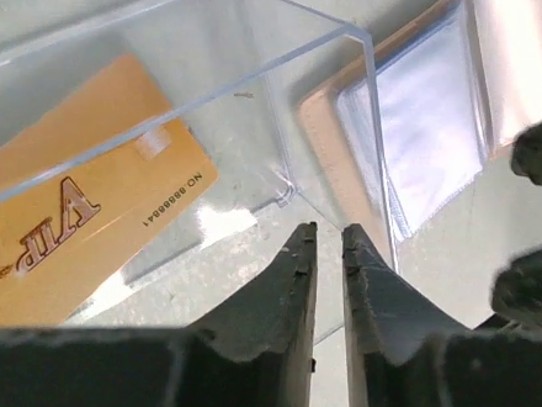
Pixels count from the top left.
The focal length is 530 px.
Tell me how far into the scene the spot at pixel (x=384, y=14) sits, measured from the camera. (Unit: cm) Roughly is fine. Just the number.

19

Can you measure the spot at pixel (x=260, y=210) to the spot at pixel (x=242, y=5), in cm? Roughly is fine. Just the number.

8

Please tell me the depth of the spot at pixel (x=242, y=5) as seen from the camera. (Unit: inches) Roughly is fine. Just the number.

6

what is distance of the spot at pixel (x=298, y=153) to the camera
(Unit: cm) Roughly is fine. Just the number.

21

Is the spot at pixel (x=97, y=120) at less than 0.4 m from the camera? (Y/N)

Y.

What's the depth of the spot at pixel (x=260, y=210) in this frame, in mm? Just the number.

213

